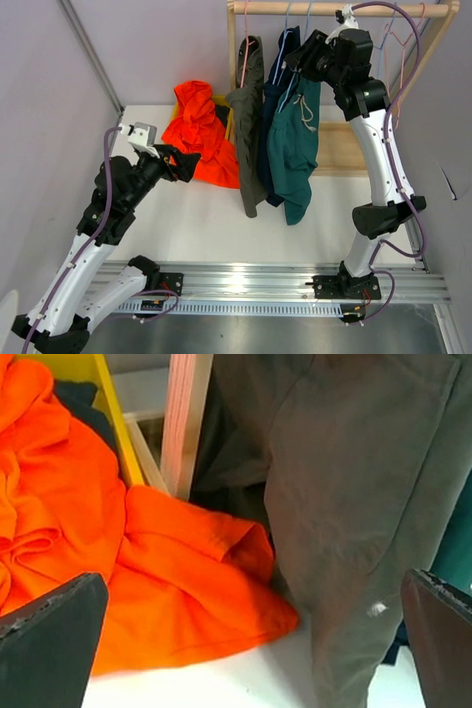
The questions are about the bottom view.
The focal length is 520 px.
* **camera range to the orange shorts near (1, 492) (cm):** 48
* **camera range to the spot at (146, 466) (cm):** 56
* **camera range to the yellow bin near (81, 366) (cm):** 65
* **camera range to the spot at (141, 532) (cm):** 50
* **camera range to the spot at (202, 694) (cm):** 49
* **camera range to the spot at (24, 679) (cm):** 10
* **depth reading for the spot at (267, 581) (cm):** 53
